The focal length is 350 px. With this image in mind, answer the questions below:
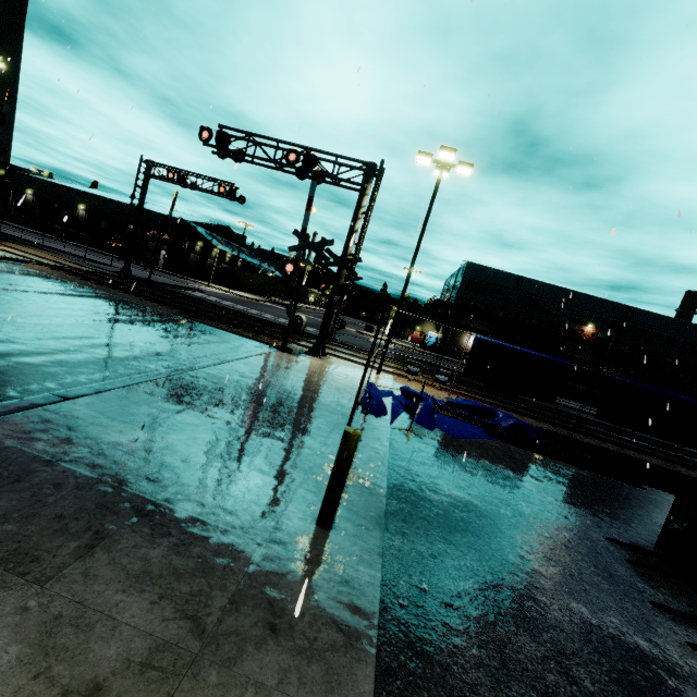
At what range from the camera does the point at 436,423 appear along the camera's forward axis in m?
11.0

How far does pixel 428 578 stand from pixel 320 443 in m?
3.01

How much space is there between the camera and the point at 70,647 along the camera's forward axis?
2217mm

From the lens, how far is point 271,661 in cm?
249

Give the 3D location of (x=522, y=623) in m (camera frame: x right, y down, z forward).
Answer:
(1.88, 2.98, 3.77)

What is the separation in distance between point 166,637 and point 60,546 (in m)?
1.26

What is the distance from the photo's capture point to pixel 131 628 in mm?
2428

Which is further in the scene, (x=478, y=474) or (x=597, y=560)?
(x=478, y=474)

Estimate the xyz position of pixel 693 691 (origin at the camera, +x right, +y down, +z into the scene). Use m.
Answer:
(3.52, 3.50, 3.56)

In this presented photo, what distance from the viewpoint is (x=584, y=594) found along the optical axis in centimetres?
462

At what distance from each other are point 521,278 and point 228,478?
58.0 meters

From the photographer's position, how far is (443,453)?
8.49 meters

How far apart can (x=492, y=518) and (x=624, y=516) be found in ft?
14.4

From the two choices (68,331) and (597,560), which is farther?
(68,331)

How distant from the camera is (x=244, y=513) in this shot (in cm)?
396

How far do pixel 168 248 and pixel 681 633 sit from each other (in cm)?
5989

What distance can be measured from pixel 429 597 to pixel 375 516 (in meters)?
1.14

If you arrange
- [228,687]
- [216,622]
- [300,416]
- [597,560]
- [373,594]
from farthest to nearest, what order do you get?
[300,416], [597,560], [373,594], [216,622], [228,687]

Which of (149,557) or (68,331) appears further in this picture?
(68,331)

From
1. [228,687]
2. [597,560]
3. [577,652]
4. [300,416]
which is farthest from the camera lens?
[300,416]

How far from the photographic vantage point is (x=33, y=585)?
99.2 inches

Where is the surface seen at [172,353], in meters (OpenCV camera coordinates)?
(-5.30, 0.15, 10.51)

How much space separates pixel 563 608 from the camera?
4.21 metres
